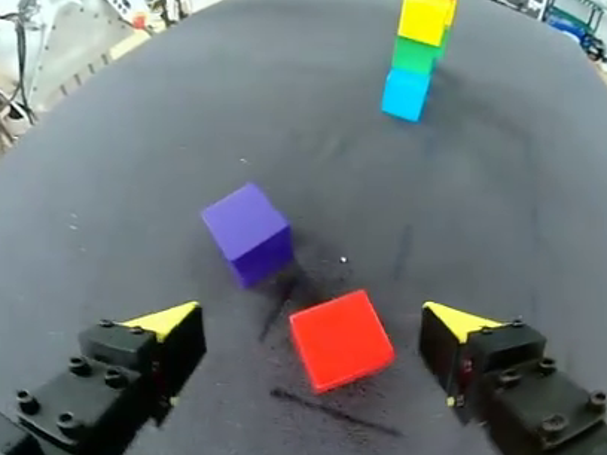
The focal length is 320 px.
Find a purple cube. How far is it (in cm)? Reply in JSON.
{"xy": [249, 229], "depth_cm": 13.0}
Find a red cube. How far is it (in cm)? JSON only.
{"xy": [341, 342], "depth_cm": 10.2}
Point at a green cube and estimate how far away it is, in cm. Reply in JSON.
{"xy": [414, 55], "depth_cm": 20.4}
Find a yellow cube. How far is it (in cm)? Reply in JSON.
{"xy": [424, 14], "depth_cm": 17.8}
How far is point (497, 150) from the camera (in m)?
0.21
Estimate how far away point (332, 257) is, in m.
0.16
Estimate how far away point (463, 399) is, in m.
0.07
